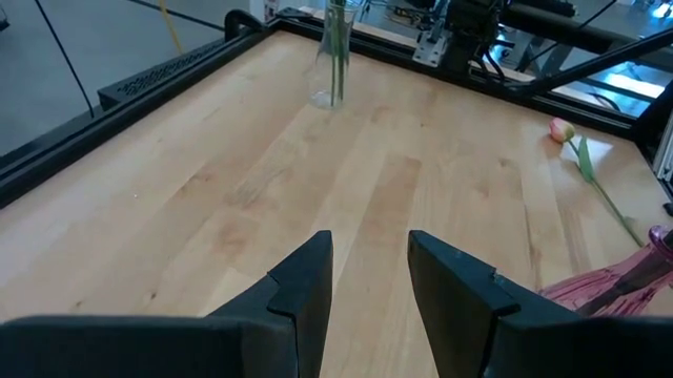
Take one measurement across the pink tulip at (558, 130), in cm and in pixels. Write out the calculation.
Physical span ≈ 4.1 cm
Endpoints: (549, 125), (572, 137)
Span in pixels = √((572 − 549)² + (137 − 125)²) = 26 px
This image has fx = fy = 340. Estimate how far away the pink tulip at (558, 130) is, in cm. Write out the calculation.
Distance from the camera = focal length × physical span ÷ span in pixels = 340 × 4.1 ÷ 26 = 53.6 cm
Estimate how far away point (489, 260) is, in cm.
36.6
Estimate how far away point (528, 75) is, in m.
0.756
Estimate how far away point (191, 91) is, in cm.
49.5
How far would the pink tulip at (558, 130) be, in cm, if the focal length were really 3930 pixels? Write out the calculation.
Distance from the camera = focal length × physical span ÷ span in pixels = 3930 × 4.1 ÷ 26 = 619.7 cm
